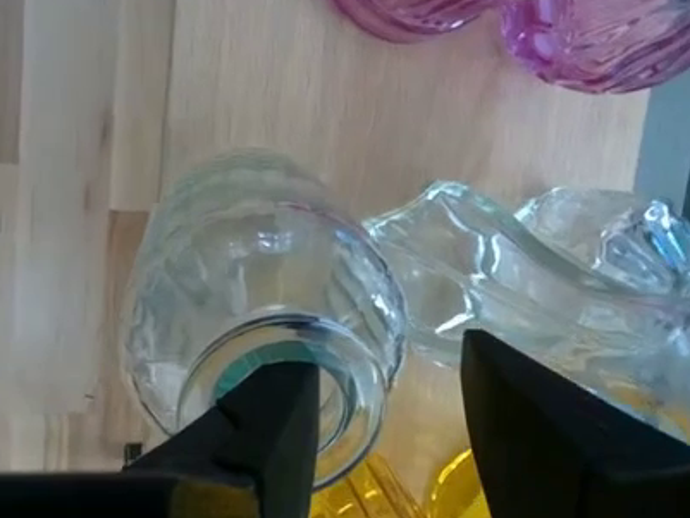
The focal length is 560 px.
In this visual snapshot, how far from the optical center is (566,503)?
66 millimetres

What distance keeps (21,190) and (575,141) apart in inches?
10.50

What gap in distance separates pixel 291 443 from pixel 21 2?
11.48 inches

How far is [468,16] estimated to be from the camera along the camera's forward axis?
17.4 cm

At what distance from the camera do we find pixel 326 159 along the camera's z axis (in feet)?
0.624

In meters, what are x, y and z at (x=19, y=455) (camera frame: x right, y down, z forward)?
(-0.180, 0.109, 0.305)

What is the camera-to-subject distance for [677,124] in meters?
1.568

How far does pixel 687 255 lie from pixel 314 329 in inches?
5.45

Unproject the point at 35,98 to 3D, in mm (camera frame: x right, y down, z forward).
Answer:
(-157, -81, 279)

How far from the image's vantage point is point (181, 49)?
16.9cm

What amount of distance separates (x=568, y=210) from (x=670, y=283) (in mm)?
43

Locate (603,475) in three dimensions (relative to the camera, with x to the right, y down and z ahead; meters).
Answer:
(0.027, 0.023, 0.058)

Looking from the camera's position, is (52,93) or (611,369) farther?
(52,93)

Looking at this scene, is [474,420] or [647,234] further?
[647,234]

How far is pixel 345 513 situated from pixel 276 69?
0.142 m

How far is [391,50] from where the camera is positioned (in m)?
0.192

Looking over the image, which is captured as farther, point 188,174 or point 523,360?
point 188,174

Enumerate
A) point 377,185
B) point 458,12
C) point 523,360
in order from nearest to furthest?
point 523,360, point 458,12, point 377,185

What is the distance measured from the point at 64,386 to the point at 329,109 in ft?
0.749

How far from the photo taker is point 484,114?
0.210m

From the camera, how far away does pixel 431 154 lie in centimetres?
20.4

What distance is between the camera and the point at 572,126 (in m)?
0.226

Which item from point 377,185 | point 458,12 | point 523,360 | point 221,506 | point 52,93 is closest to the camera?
point 221,506
